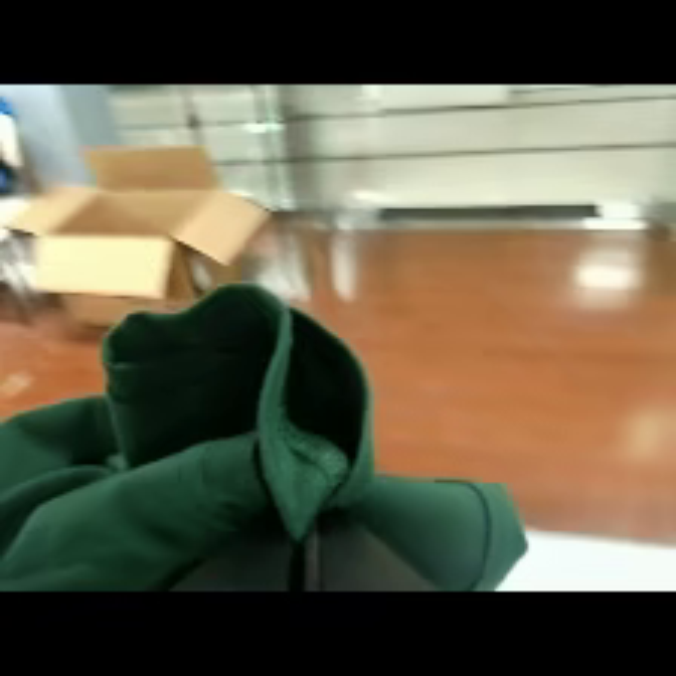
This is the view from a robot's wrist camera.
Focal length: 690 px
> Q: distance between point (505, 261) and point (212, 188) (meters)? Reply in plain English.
Going straight from point (505, 261) to point (212, 188) covers 1.02 metres.
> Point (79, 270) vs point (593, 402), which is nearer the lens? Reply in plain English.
In this photo, of point (79, 270) and point (593, 402), the one closer to the camera is point (593, 402).
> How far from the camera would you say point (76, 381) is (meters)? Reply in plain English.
The camera sees point (76, 381) at a depth of 2.27 metres.
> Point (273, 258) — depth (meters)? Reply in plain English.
The range from the camera to point (273, 258) is 2.43 metres.
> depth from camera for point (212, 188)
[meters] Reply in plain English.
From the lens, point (212, 188) is about 2.42 metres away.
